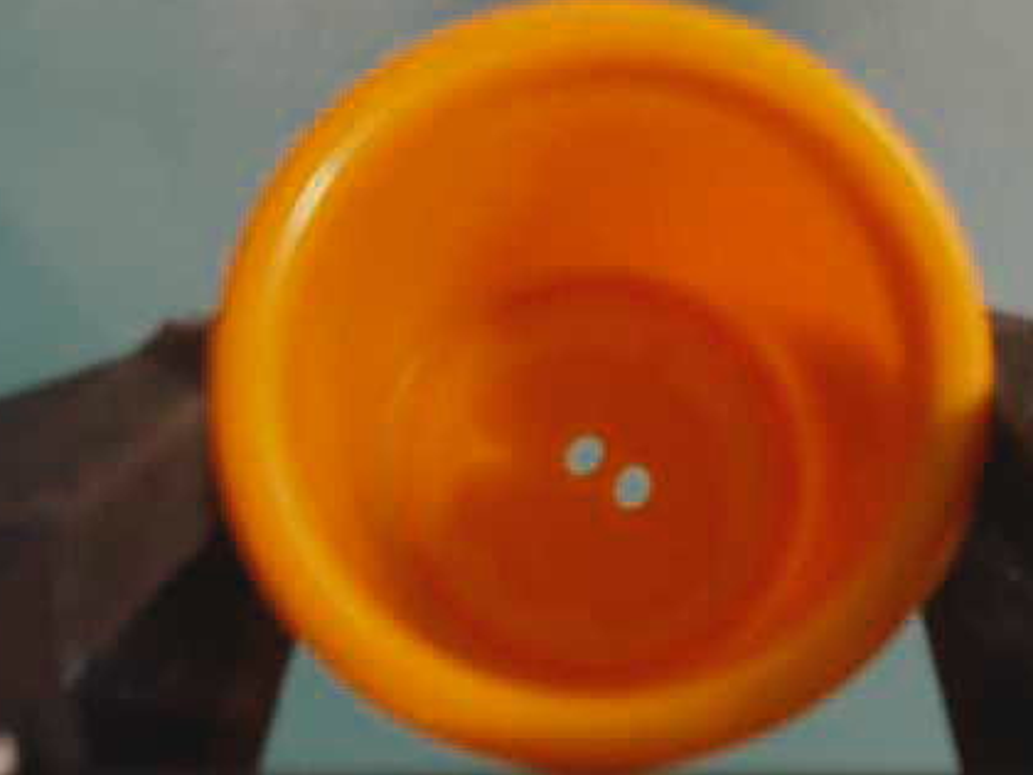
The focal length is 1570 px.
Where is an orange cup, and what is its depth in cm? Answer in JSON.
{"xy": [601, 377], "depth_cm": 15.5}
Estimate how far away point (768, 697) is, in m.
0.109
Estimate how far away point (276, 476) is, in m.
0.113
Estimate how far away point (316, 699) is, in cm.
33.9
